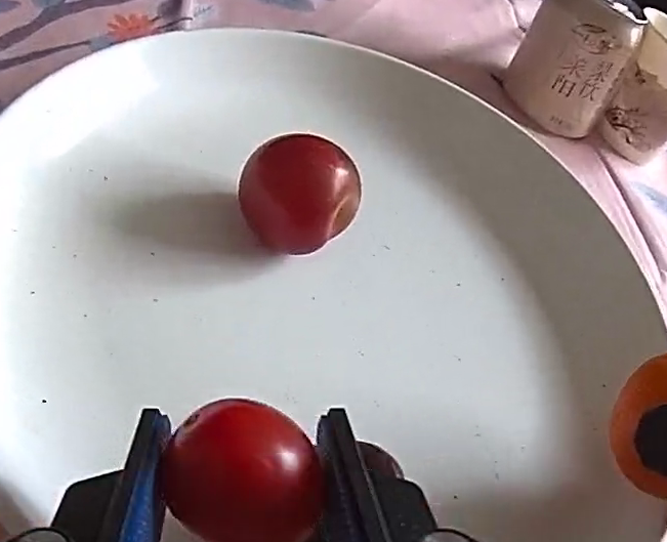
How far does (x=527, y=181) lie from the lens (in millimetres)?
272

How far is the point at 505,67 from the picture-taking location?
0.392 meters

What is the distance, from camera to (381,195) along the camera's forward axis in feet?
0.844

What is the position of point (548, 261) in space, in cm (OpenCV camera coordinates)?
(9.3, -0.4, 26.0)

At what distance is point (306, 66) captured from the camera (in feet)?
0.871

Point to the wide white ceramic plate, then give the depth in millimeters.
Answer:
[454,339], 223 millimeters

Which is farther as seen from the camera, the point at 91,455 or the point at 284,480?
the point at 91,455

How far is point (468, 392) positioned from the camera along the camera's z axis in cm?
21.1

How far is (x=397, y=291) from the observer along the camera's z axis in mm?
229

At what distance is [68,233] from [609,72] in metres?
0.297

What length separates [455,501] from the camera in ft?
0.594

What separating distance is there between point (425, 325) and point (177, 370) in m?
0.090

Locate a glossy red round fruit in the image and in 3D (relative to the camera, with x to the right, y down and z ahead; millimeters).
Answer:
(244, 480), at (-13, 33, 95)

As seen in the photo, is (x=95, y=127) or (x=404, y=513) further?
(x=95, y=127)

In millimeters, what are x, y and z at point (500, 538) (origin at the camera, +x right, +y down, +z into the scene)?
(53, 81, 176)

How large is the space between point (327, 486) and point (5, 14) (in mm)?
283

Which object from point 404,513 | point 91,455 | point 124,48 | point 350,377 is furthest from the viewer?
point 124,48

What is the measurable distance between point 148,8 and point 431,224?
18.5 centimetres

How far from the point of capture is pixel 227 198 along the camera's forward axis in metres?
0.226
